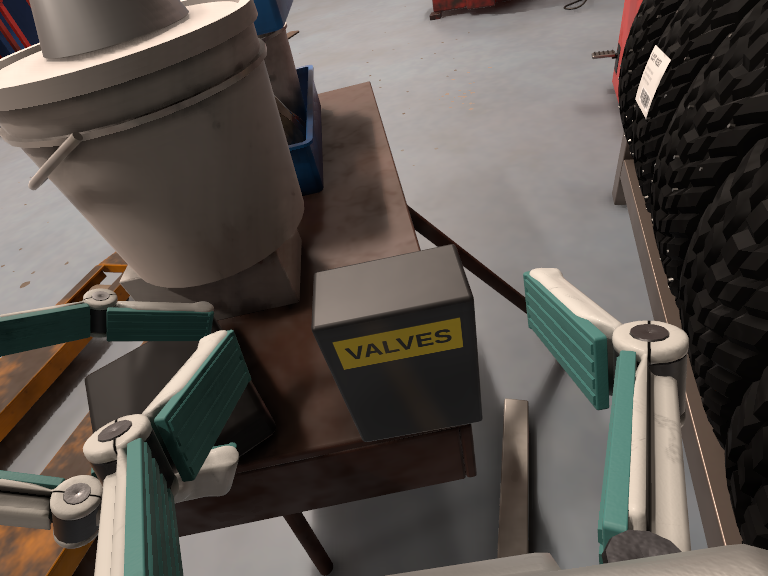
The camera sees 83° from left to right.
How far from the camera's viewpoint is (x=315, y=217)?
0.563 metres

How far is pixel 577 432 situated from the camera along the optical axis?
72.2 centimetres

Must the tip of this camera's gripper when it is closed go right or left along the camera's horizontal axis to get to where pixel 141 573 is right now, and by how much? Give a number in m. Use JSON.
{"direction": "left", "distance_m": 0.042}

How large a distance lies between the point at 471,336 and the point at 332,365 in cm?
8.3

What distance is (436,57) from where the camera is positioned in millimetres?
2243

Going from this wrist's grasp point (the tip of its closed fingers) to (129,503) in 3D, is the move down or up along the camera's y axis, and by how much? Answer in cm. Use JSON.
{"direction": "down", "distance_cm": 2.8}

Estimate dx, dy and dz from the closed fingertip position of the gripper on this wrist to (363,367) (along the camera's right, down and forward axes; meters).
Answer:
(-0.011, 0.028, 0.090)

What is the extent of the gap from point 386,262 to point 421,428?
130 millimetres

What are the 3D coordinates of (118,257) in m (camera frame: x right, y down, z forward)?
(-0.756, -0.087, 1.243)

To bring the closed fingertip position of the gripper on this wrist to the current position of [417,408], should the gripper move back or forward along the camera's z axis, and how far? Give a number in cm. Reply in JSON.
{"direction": "forward", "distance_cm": 12.6}

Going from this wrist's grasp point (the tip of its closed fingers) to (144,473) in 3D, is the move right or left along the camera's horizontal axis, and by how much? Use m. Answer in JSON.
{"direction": "left", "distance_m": 0.057}

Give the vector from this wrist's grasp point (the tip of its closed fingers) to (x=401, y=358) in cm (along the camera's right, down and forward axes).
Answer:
(1.2, 2.3, 8.8)

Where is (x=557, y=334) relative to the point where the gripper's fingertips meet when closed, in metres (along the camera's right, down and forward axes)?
(0.059, -0.004, -0.025)

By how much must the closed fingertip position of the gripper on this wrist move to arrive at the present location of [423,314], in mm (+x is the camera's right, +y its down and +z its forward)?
(22, -5, 64)

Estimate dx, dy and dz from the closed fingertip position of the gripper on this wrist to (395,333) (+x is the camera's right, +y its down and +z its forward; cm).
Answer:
(0.8, 0.6, 7.2)

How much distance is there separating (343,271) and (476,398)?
125 millimetres

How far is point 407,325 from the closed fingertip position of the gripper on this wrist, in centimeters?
7.0

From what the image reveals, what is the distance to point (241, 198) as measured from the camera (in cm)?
34.5

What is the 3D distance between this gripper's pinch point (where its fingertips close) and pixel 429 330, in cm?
7.8

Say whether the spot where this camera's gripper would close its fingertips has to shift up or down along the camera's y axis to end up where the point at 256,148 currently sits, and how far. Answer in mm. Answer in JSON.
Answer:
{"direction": "up", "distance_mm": 128}
